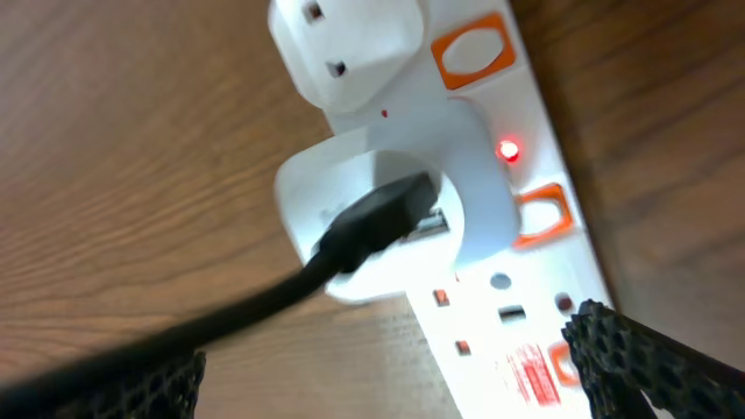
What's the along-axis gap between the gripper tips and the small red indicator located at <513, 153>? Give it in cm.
3.9
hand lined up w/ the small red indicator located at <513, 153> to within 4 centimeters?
no
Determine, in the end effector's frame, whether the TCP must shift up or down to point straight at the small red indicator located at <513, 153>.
up
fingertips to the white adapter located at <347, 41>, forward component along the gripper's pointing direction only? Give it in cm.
5.3
